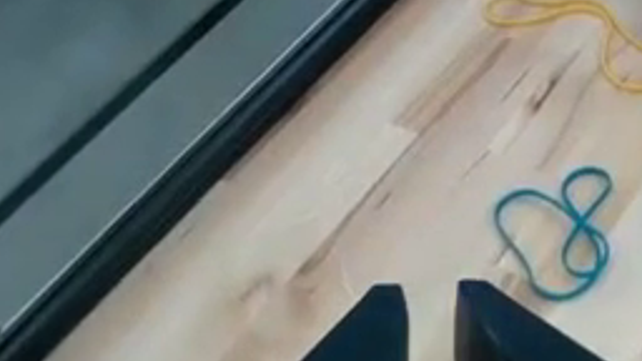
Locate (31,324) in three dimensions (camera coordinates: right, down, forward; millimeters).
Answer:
(-162, 81, 465)

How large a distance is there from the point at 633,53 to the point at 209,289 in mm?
279

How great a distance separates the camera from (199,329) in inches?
17.37

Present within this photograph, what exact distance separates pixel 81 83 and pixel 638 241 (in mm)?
2106

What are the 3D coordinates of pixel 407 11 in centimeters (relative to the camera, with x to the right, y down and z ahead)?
(6.1, -11.8, 56.3)

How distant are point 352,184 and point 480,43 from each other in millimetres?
129

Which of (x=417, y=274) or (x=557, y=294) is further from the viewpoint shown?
(x=417, y=274)

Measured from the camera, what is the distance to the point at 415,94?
1.656 ft

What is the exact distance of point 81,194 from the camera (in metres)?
1.978

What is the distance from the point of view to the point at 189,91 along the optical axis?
2105 mm

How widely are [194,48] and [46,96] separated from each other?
45.8 cm

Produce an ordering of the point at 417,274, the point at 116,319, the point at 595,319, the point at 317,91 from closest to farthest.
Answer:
the point at 595,319 < the point at 417,274 < the point at 116,319 < the point at 317,91

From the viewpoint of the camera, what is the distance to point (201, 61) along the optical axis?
2.168 m

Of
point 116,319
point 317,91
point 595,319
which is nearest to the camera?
point 595,319

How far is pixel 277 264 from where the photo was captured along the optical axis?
45.2 cm

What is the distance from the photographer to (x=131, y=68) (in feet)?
7.406

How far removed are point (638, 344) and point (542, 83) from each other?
0.178 metres

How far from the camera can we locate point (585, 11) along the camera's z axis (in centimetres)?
50.1

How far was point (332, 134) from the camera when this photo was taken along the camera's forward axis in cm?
50.7

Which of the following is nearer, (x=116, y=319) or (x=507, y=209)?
(x=507, y=209)

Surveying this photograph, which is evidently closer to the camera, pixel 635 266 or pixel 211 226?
pixel 635 266

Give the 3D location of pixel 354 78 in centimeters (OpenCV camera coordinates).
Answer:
(2.3, -6.7, 53.5)

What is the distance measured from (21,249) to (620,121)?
172.8 cm
